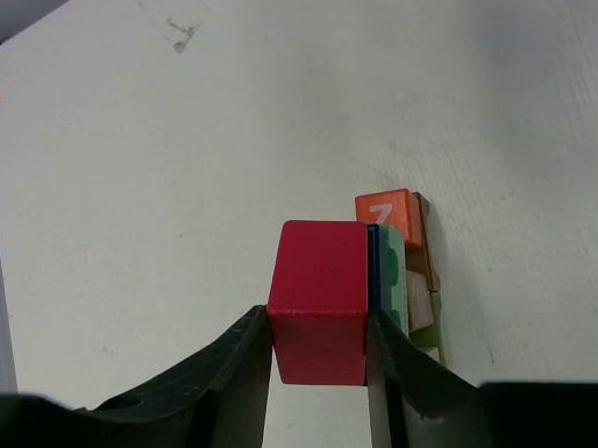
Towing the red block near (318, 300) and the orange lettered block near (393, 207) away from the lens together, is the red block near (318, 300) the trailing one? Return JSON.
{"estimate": "yes"}
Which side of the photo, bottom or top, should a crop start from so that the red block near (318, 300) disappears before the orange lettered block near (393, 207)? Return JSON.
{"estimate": "bottom"}
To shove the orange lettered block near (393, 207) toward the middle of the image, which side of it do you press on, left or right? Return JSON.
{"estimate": "right"}
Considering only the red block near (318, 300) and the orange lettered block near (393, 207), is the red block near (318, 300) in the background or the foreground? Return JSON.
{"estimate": "the foreground"}
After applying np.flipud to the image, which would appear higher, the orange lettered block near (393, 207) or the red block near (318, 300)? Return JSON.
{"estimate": "the red block"}
